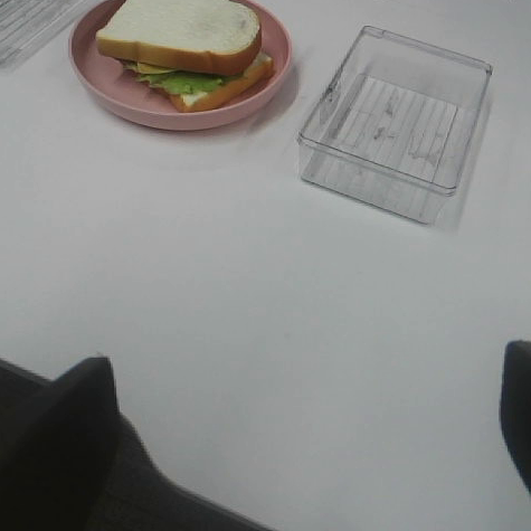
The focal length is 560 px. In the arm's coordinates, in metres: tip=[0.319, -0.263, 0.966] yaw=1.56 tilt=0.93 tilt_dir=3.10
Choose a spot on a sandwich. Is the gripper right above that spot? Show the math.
Sandwich: at (188, 45)
Where the gripper would land: (276, 520)
Error right in the picture ≈ -0.082 m
Error up in the picture ≈ 0.366 m
Picture right, in the arm's axes = (cos(yaw), sin(yaw)) = (cos(1.56), sin(1.56)) = (0.011, 1.000)
Picture up, in the arm's axes = (-sin(yaw), cos(yaw)) = (-1.000, 0.011)
Move = error right × picture right + error up × picture up = -0.082 × (0.011, 1.000) + 0.366 × (-1.000, 0.011) = (-0.367, -0.078) m
New position = tip + move = (0.319, -0.263) + (-0.367, -0.078) = (-0.048, -0.341) m
Distance to move = √((-0.367)² + (-0.078)²) = 0.375 m
Lined up (within 0.02 m)? 0.375 ≥ 0.02, so no
